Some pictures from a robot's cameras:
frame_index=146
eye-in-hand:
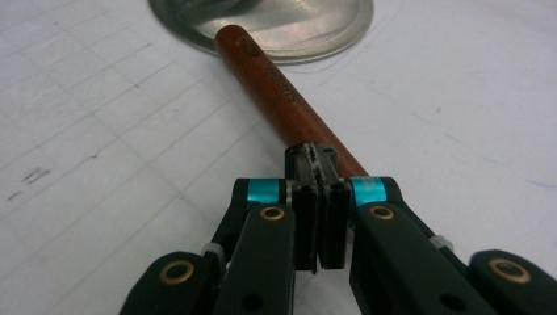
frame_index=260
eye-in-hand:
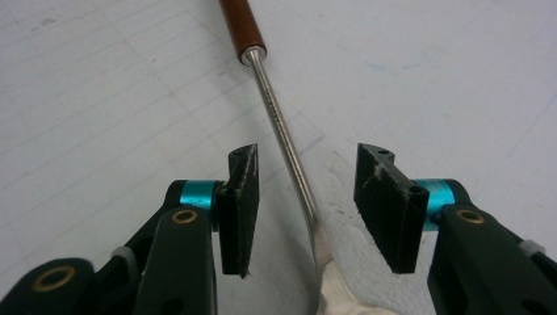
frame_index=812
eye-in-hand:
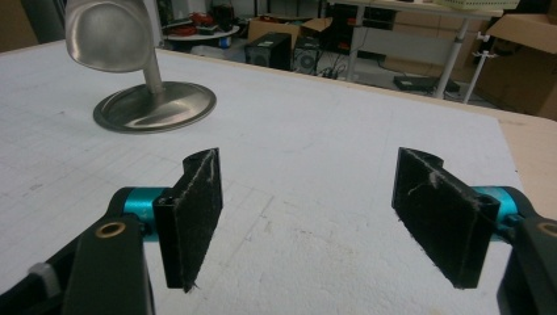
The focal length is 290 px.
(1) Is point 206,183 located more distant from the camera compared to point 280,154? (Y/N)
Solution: N
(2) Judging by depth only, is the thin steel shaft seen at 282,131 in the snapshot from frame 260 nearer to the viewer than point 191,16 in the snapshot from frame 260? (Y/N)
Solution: Y
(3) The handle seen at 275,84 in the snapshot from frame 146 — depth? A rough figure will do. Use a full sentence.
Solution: The camera sees the handle seen at 275,84 in the snapshot from frame 146 at a depth of 4 inches.
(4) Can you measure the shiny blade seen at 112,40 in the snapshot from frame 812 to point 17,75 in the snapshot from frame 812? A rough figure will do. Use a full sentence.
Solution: Between the shiny blade seen at 112,40 in the snapshot from frame 812 and point 17,75 in the snapshot from frame 812, the distance is 11 inches.
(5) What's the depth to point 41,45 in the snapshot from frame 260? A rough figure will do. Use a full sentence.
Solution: The camera sees point 41,45 in the snapshot from frame 260 at a depth of 7 inches.
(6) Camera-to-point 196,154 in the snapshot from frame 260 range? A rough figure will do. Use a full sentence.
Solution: The distance between the lens and point 196,154 in the snapshot from frame 260 is 6 inches.
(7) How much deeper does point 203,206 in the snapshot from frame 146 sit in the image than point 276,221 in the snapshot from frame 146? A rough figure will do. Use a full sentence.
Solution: The front-to-back separation from point 276,221 in the snapshot from frame 146 back to point 203,206 in the snapshot from frame 146 is 2 inches.
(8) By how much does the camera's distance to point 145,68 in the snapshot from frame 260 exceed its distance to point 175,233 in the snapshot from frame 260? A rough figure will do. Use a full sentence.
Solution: Point 145,68 in the snapshot from frame 260 is more remote from the camera than point 175,233 in the snapshot from frame 260 by 4 inches.
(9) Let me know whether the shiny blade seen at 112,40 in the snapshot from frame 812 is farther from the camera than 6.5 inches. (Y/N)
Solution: Y
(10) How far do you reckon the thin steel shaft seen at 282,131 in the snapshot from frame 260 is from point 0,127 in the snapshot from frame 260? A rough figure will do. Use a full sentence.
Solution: The actual distance between the thin steel shaft seen at 282,131 in the snapshot from frame 260 and point 0,127 in the snapshot from frame 260 is close to 6 inches.
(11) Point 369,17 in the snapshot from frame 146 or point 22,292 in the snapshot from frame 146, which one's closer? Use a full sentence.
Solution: Checking point 22,292 in the snapshot from frame 146 against point 369,17 in the snapshot from frame 146, the one with less depth is point 22,292 in the snapshot from frame 146.
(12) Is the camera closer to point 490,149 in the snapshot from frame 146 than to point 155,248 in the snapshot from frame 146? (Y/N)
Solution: N
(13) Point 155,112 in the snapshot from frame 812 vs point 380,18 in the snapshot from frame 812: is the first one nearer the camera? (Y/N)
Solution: Y
